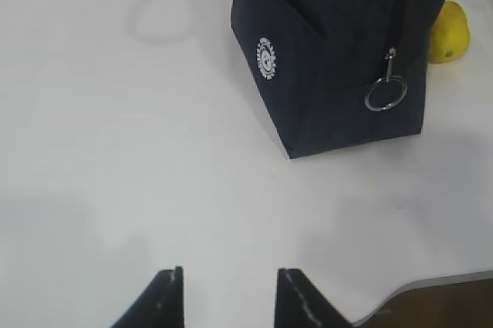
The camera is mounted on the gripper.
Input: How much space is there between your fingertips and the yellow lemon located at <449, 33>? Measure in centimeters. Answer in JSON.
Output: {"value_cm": 39.5}
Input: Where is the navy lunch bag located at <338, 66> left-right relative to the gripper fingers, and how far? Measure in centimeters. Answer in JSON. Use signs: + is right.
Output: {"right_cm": 7.6}
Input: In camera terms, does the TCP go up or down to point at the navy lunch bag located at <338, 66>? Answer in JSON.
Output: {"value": "up"}
